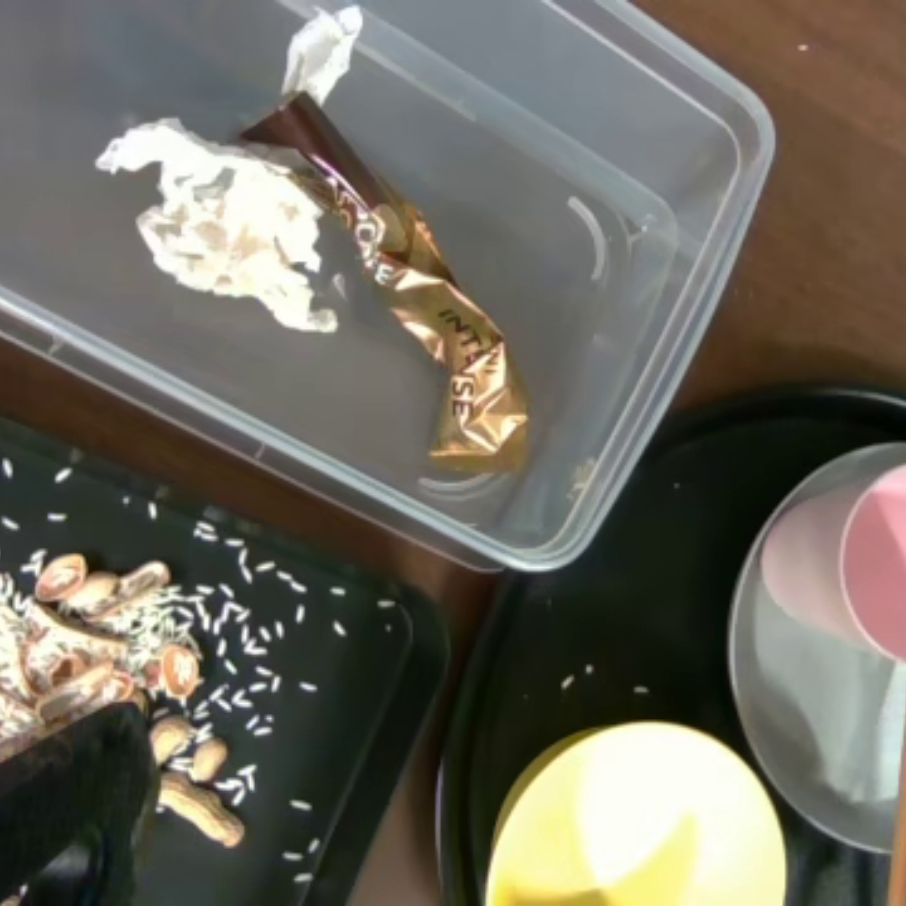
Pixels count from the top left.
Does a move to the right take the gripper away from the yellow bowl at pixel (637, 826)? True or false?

false

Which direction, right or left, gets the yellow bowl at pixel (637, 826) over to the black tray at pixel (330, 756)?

left

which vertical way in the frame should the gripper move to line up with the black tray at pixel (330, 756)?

down

